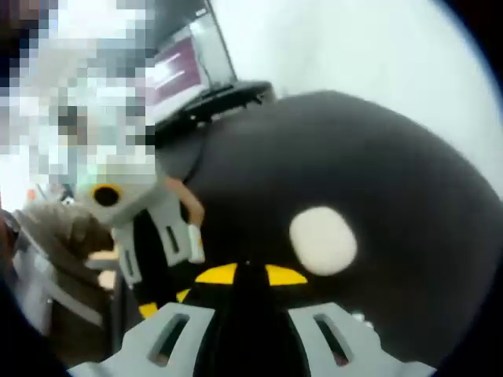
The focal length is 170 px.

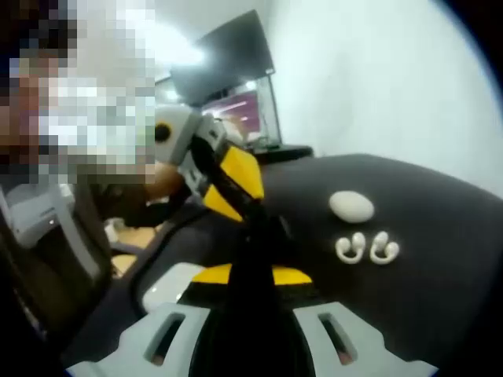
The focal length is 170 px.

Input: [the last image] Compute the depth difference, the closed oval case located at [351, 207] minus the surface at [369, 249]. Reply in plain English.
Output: 43 mm more distance.
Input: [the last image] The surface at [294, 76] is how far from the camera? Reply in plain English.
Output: Approximately 1152 mm.
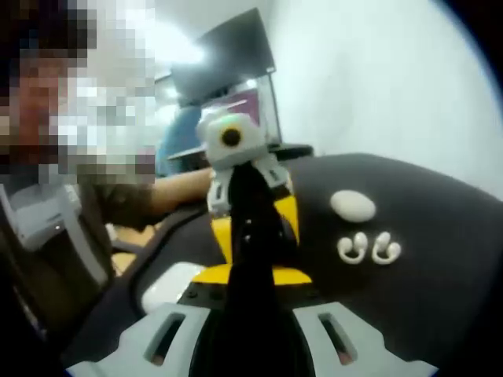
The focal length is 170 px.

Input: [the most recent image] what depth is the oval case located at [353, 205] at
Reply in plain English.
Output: Somewhere near 160 mm.
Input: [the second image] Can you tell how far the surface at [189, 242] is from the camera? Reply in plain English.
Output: Approximately 193 mm.
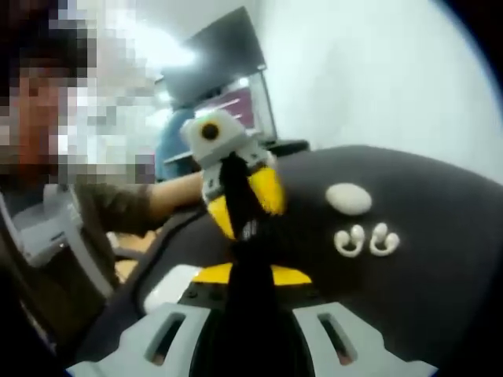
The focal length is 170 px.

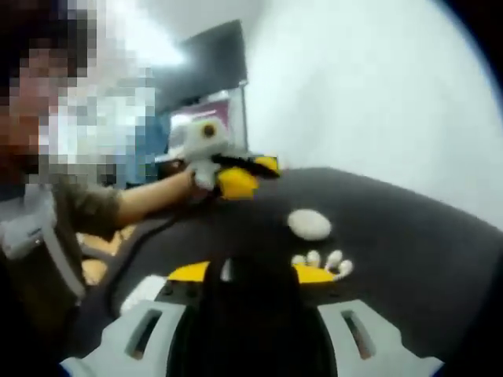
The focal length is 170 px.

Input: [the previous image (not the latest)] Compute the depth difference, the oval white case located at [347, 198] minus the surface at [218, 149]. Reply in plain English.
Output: Depth difference is -49 mm.
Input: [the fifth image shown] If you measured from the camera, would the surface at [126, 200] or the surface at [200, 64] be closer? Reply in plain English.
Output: The surface at [126, 200] sits closer.
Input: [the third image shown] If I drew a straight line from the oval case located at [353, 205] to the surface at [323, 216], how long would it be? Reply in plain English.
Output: It's about 47 mm.
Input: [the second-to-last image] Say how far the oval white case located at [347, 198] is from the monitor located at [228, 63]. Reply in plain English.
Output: roughly 713 mm
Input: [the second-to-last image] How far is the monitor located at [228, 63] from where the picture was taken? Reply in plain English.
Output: About 560 mm.
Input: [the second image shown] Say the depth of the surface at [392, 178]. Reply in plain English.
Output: About 277 mm from the camera.
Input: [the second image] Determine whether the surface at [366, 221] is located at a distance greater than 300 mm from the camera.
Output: no
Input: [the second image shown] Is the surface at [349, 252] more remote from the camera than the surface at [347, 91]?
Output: no
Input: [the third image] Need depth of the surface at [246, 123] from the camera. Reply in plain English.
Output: Maybe 184 mm.
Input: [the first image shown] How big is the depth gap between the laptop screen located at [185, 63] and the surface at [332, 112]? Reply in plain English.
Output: About 82 mm.
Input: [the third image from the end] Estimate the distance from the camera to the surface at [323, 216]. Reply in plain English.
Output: Approximately 197 mm.
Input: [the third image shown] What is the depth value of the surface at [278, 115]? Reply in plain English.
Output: Maybe 2019 mm.
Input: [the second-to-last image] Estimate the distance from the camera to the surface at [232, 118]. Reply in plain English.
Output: Looks like 201 mm.
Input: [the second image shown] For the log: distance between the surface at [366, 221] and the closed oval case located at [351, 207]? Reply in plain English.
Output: roughly 31 mm
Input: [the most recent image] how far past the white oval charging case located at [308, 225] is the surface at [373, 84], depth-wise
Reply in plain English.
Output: The surface at [373, 84] sits 178 mm further back.
